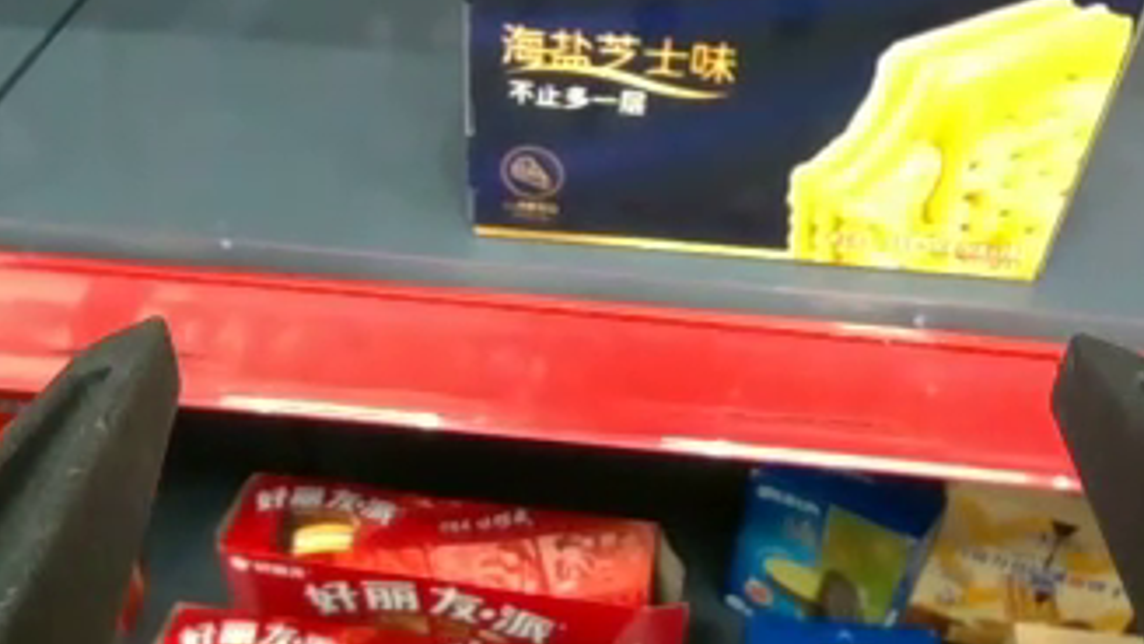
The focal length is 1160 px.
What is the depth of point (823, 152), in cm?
25.9
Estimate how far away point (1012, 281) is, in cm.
27.8
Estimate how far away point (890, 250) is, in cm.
27.6
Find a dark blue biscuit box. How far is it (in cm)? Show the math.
Position in the image: (802, 26)
Endpoints: (469, 23), (1121, 70)
Size in the image = sqrt((1121 - 469)**2 + (70 - 23)**2) = 654 px
Real size ~ 13.8 cm
Distance from the camera = focal length * real size / size in the image = 1160 * 13.8 / 654 = 24.5 cm
